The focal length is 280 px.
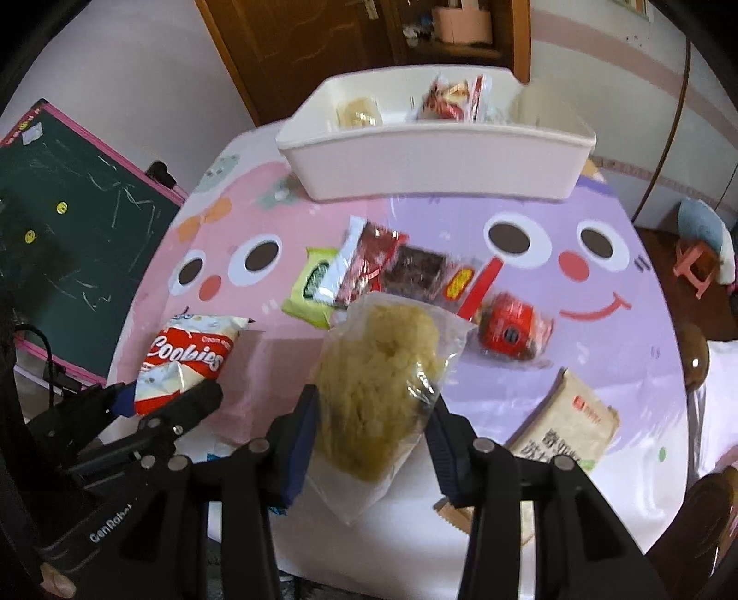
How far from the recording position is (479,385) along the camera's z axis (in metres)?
0.178

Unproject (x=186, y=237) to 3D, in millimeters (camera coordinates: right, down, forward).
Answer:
(-269, -118, 339)

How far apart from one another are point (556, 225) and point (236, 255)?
341mm

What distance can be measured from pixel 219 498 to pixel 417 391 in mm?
78

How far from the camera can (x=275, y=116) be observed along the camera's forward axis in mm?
1259

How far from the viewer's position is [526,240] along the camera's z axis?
22.2cm

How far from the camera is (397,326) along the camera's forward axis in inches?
4.34

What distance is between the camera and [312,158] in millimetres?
233

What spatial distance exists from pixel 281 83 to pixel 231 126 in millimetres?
355

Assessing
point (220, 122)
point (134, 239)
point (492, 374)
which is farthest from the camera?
point (220, 122)

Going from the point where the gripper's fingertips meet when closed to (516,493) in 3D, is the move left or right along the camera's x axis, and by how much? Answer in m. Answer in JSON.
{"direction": "right", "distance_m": 0.036}

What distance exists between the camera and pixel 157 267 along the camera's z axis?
32.6 centimetres

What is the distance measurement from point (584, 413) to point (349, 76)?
502mm

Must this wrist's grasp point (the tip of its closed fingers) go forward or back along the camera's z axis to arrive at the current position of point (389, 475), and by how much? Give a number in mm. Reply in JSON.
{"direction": "back", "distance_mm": 25}

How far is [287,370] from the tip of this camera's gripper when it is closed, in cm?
10.6

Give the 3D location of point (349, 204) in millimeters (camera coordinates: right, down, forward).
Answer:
(-22, -121, 285)

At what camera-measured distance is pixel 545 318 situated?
0.171 meters

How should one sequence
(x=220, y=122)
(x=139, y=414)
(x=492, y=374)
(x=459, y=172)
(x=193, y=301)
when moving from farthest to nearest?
1. (x=220, y=122)
2. (x=193, y=301)
3. (x=459, y=172)
4. (x=492, y=374)
5. (x=139, y=414)

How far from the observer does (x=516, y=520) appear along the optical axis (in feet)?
0.150

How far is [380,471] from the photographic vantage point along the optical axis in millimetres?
102

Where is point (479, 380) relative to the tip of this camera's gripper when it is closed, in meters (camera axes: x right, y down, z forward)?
(0.074, 0.006, 0.050)

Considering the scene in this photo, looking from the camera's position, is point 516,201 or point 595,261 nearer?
point 595,261

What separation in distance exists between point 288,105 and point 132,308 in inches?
58.51

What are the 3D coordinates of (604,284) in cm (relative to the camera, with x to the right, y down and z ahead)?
(20.9, -3.0, 18.6)

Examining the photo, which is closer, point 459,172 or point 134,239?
point 459,172

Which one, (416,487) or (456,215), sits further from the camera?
(456,215)

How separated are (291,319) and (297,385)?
0.190 ft
